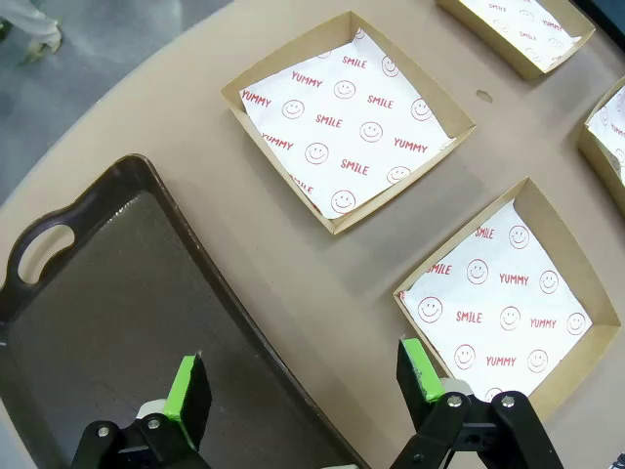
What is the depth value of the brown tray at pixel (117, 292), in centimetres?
26.0

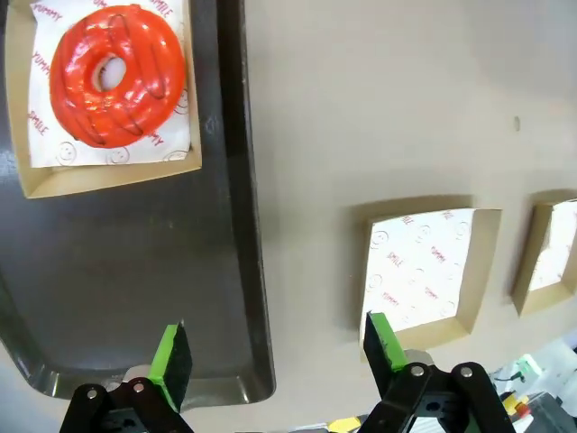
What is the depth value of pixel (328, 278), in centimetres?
27.7

